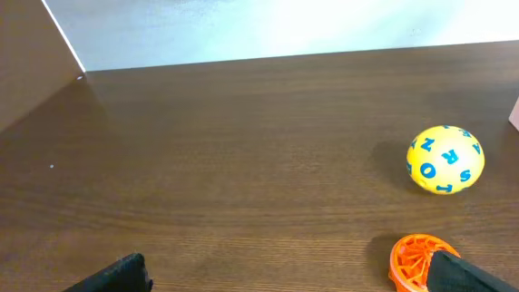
- Is the yellow ball leftward or rightward of the gripper? Reply in plain English.
- That's right.
- Tell me how far the end effector's fingertips are from the orange toy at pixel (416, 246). Measure in cm. A rough figure will do. Reply in plain English.
- About 17 cm.
- Ignoring left-right and up-down, how far ahead of the fingers along the gripper's axis is the yellow ball (cm)? A rough figure will do. Reply in plain English.
- Estimated 16 cm.
